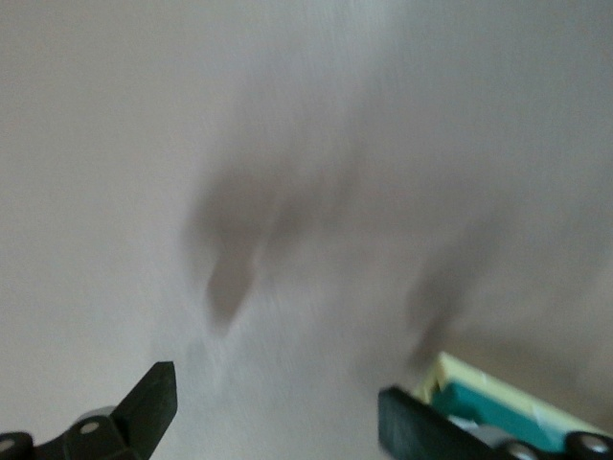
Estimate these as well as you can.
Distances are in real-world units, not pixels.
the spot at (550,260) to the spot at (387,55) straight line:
9.8 cm
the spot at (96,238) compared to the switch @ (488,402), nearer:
the switch @ (488,402)
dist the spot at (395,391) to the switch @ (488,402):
3.5 cm
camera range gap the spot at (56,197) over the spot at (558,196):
2.3 cm
